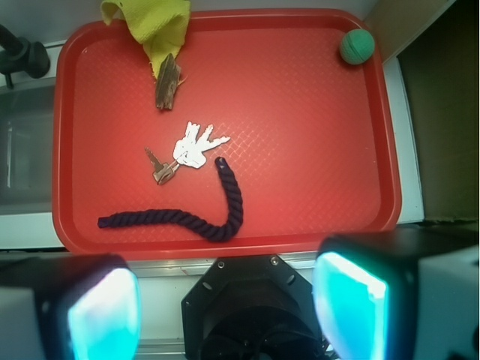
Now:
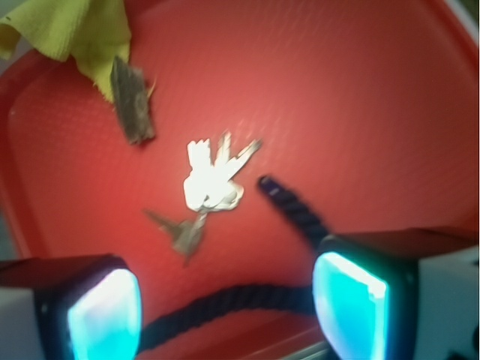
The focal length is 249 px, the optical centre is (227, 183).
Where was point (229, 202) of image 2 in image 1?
[196, 163]
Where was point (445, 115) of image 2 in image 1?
[336, 170]
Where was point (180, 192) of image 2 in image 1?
[172, 146]
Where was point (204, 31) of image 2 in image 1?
[226, 62]
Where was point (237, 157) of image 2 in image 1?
[210, 141]
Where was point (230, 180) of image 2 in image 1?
[201, 152]
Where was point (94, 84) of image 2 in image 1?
[150, 62]
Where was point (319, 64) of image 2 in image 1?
[279, 112]
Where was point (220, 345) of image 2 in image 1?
[155, 242]
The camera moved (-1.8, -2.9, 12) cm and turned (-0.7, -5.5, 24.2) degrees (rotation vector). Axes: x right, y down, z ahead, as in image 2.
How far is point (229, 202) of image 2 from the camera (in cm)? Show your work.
Match in image 1: (196, 163)
Lens distortion: small
Without the rotation = (196, 163) rotated by (0.7, 5.5, -24.2) degrees = (213, 170)
Shift in y = 170 - 202 = -32 px
Pixels from centre = 170 - 183 = -13 px
Depth = (focal length * move down - pixels from centre * move ahead) / shift = (249 * (-2.9) - (-13) * 12) / (-32) = (-722.1 - (-156)) / (-32) = -566.1 / (-32) = 17.7 cm
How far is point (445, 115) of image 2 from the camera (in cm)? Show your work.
Match in image 1: (336, 170)
Lens distortion: too large to triangulate
Depth by eye ~ 16.7 cm
